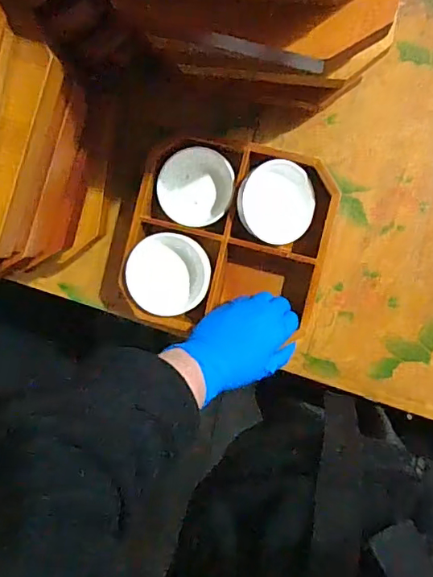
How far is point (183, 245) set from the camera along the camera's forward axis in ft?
1.80

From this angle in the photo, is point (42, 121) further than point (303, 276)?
No

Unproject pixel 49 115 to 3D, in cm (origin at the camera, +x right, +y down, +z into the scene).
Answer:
(-12.9, -13.4, 38.0)

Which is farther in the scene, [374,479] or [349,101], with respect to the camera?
[349,101]

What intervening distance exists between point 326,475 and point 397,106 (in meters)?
0.39

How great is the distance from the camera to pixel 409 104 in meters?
0.54

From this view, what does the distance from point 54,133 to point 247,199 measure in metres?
0.20

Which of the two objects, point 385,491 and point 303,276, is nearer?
point 385,491

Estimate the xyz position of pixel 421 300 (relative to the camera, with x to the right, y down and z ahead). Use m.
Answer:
(0.221, 0.011, 0.554)

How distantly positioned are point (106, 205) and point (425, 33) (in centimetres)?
39.9

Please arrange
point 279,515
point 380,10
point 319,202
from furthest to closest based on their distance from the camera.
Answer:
point 319,202
point 279,515
point 380,10

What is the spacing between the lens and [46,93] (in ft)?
1.21

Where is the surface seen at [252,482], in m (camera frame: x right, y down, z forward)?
(0.027, 0.143, 0.396)

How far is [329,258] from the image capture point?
560 mm

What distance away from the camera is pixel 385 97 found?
54.3cm

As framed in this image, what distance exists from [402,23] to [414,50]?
3.2cm

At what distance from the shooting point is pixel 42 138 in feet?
1.26

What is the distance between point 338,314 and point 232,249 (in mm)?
137

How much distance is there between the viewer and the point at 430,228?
548 mm

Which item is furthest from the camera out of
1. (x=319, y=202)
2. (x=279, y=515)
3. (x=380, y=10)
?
(x=319, y=202)

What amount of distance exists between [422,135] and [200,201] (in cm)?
25.1

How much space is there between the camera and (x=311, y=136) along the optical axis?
555 mm

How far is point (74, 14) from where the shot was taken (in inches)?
16.47
